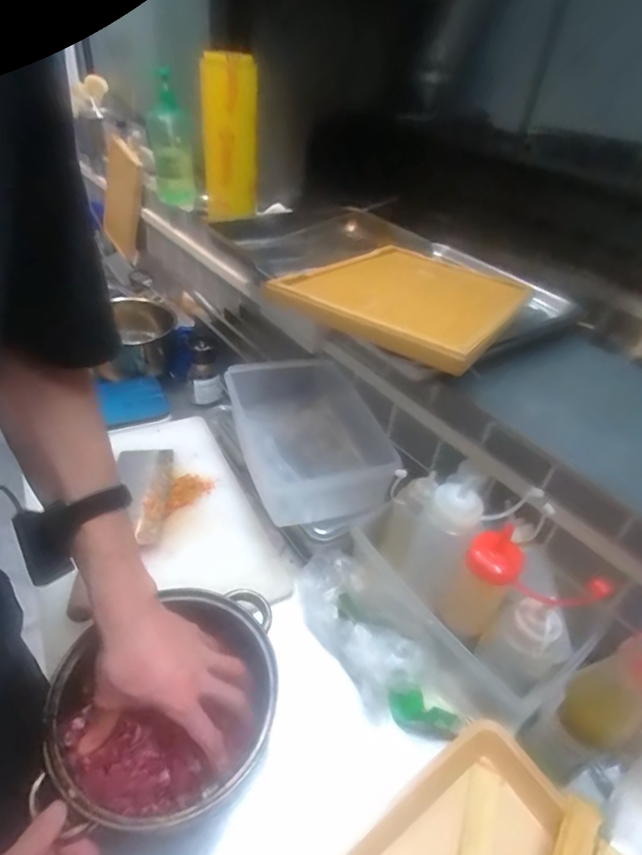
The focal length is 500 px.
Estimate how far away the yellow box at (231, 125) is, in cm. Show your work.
Opposite edges: (227, 51), (234, 219)
True size ≈ 32.0 cm
Apparent size = √((234 - 227)² + (219 - 51)²) = 168 px
Distance = focal length · true size / apparent size = 500 · 32.0 / 168 = 95.2 cm
